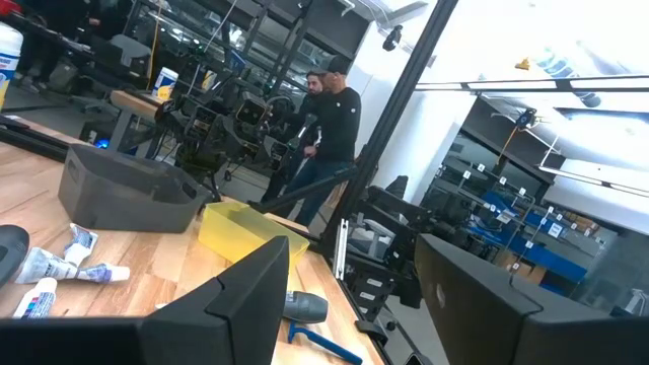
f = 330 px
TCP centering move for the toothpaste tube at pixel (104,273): left 0.268 meters and down 0.169 meters
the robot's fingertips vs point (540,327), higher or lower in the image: higher
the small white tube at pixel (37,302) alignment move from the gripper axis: left 0.277 meters and down 0.148 meters
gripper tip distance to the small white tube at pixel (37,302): 0.346 meters
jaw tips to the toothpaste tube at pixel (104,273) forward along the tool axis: 0.223 meters
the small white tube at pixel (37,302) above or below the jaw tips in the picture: below
